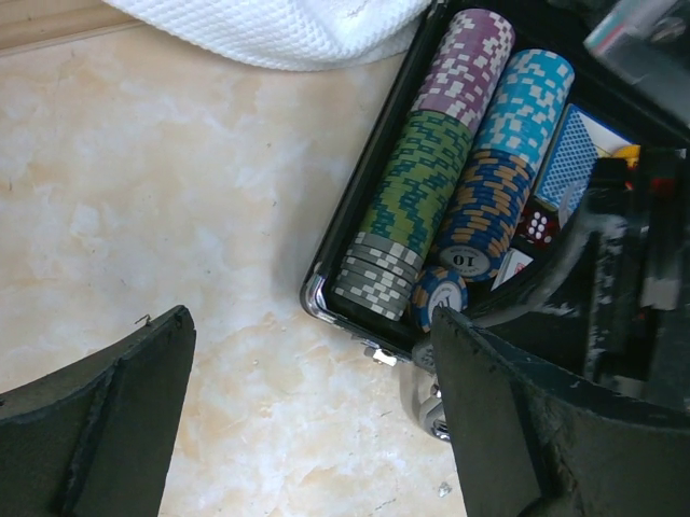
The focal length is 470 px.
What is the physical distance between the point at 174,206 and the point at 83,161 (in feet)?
0.17

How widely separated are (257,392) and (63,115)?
18.3 cm

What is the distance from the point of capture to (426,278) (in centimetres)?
25.8

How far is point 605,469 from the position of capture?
64 millimetres

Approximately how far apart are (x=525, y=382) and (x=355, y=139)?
218 millimetres

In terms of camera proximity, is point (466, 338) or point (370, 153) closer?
point (466, 338)

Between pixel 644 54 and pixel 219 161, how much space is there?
7.94 inches

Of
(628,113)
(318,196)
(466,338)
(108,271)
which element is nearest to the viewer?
(466,338)

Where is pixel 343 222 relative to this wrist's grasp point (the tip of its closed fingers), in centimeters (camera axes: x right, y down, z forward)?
(1.0, -3.8, 9.4)

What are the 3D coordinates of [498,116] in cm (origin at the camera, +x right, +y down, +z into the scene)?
(8.6, -8.0, 26.9)

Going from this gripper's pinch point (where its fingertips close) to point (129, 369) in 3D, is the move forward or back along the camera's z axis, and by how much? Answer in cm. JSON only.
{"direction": "back", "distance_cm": 5.5}

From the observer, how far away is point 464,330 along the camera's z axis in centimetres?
12.3

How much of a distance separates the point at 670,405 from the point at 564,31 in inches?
8.82

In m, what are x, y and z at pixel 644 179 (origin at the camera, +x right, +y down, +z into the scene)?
(0.092, -0.024, 0.149)

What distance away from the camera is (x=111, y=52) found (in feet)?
0.80

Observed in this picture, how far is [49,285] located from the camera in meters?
0.23

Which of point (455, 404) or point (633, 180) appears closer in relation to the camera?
point (455, 404)

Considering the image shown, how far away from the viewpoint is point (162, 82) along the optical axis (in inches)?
9.91

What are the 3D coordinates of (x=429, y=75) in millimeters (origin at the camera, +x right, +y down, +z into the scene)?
(46, -101, 261)

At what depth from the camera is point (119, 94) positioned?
0.24 m

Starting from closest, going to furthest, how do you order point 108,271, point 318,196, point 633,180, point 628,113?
point 633,180 < point 108,271 < point 318,196 < point 628,113

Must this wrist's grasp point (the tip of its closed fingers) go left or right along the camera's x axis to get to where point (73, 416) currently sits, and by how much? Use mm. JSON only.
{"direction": "left", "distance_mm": 32}

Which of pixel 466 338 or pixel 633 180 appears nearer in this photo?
pixel 466 338

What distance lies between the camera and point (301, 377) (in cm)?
26.6

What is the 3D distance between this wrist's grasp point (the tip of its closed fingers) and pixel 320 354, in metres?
0.13

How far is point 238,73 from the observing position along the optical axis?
26.5cm

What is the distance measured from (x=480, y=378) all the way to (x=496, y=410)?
10mm
